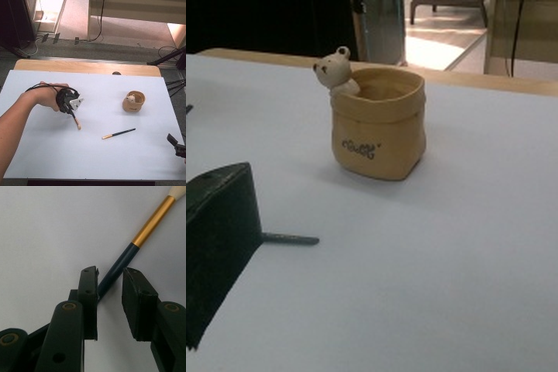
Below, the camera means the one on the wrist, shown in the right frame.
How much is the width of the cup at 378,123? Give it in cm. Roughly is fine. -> 8 cm.
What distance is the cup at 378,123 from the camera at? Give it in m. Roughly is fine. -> 0.26 m.
